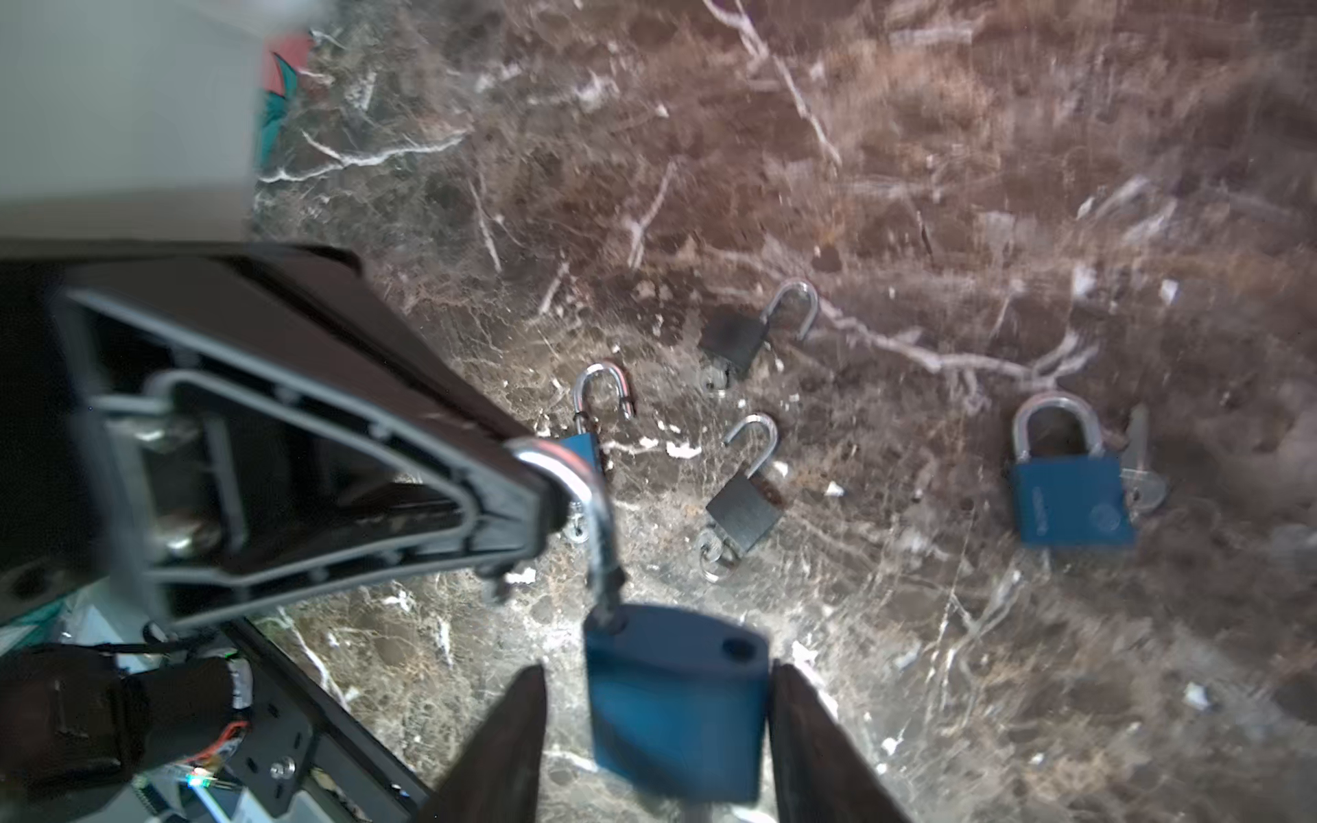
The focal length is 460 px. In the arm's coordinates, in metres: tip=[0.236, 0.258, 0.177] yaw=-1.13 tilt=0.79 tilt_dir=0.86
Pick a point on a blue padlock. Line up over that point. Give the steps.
Blue padlock: pixel (678, 705)
Where the gripper would land: (648, 690)
Gap right in the picture ~ 0.009 m
Gap up in the picture ~ 0.001 m
Picture right, in the arm's axes = (cos(yaw), sin(yaw)) = (cos(-1.13), sin(-1.13)) = (0.427, -0.904)
Picture up, in the arm's axes = (-sin(yaw), cos(yaw)) = (0.904, 0.427)
Move = gap right * picture right + gap up * picture up = 0.009 * (0.427, -0.904) + 0.001 * (0.904, 0.427) = (0.005, -0.008) m
New position = tip + move = (0.236, 0.258) + (0.005, -0.008) = (0.241, 0.250) m
Length of the move = sqrt(0.005**2 + (-0.008)**2) = 0.009 m
Already lined up (within 0.02 m)? 0.009 < 0.02, so yes
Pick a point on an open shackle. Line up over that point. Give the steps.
Open shackle: pixel (595, 520)
Where the gripper would land: (648, 690)
Gap right in the picture ~ -0.003 m
Gap up in the picture ~ 0.031 m
Picture right, in the arm's axes = (cos(yaw), sin(yaw)) = (cos(-1.13), sin(-1.13)) = (0.427, -0.904)
Picture up, in the arm's axes = (-sin(yaw), cos(yaw)) = (0.904, 0.427)
Move = gap right * picture right + gap up * picture up = -0.003 * (0.427, -0.904) + 0.031 * (0.904, 0.427) = (0.027, 0.016) m
New position = tip + move = (0.236, 0.258) + (0.027, 0.016) = (0.263, 0.274) m
Length of the move = sqrt(0.027**2 + 0.016**2) = 0.031 m
Already lined up (within 0.02 m)? 0.031 >= 0.02, so no
